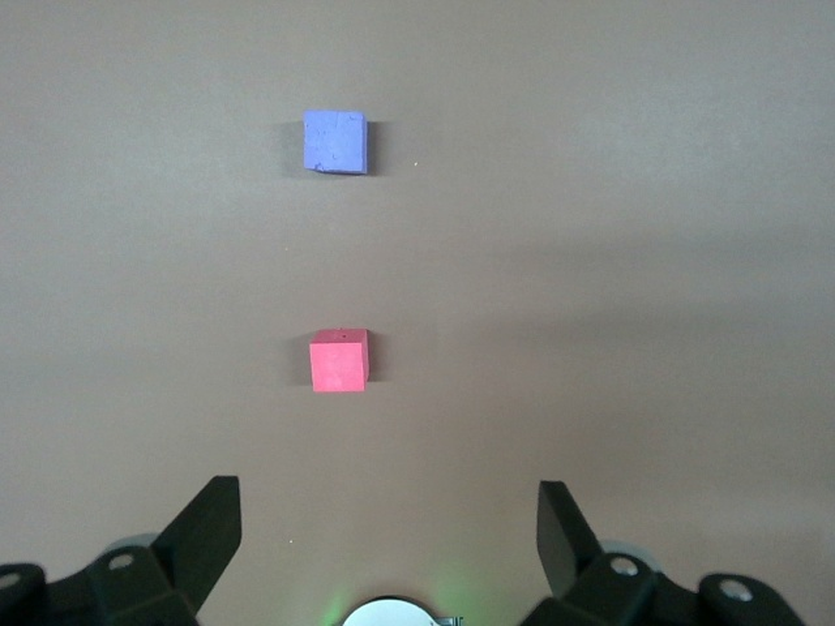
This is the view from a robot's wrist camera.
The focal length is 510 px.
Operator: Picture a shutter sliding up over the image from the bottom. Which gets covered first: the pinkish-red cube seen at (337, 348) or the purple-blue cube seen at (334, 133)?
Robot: the pinkish-red cube
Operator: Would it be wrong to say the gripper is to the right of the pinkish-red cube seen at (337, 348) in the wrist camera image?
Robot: no
